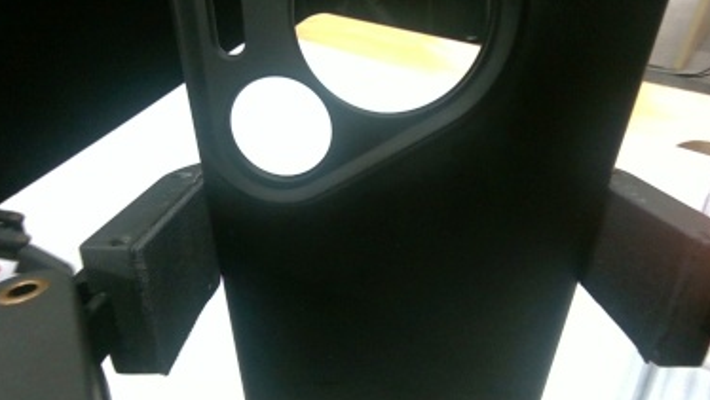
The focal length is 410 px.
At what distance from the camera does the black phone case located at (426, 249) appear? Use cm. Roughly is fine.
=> 8 cm
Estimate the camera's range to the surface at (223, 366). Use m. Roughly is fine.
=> 0.28 m
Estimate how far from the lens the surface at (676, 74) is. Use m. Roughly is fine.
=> 1.32 m
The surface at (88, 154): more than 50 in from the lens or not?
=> No
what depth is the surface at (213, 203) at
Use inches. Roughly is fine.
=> 3 in
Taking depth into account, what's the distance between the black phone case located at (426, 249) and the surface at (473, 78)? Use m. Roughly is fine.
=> 0.03 m
